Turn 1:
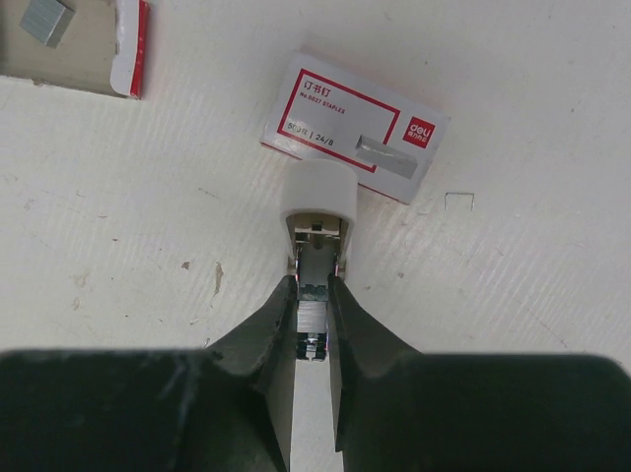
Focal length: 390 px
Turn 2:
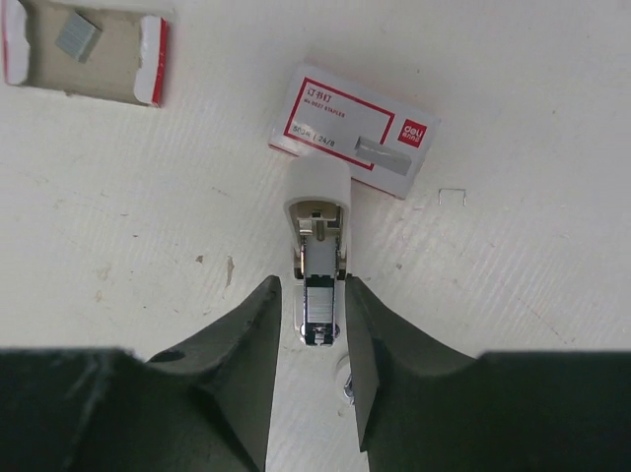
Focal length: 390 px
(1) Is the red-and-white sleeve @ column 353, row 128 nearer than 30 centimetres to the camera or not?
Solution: yes
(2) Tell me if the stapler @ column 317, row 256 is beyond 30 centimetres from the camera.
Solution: no
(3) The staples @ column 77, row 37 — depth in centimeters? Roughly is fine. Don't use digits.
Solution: eighteen centimetres
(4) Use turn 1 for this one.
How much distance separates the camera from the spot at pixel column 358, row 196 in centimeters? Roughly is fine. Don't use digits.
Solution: seventeen centimetres
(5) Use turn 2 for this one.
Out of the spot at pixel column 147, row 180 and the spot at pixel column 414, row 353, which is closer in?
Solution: the spot at pixel column 414, row 353
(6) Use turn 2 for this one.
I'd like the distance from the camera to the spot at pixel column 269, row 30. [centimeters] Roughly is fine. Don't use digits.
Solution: eighteen centimetres
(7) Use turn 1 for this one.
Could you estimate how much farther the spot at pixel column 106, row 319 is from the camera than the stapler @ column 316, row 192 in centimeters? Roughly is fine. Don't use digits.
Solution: eight centimetres
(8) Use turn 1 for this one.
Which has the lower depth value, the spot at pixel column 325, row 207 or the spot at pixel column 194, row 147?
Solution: the spot at pixel column 325, row 207
